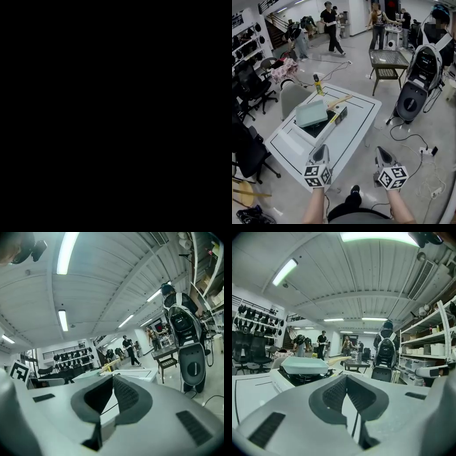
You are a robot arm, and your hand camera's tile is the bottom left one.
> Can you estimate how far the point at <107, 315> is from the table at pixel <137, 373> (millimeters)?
That's roughly 3130 mm.
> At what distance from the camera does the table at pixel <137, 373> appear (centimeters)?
It's about 49 cm away.
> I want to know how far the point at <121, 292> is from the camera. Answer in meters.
Roughly 1.75 m.
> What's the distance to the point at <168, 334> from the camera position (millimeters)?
Approximately 2882 mm.
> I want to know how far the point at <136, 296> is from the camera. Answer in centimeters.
About 233 cm.
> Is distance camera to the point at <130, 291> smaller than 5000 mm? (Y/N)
Y
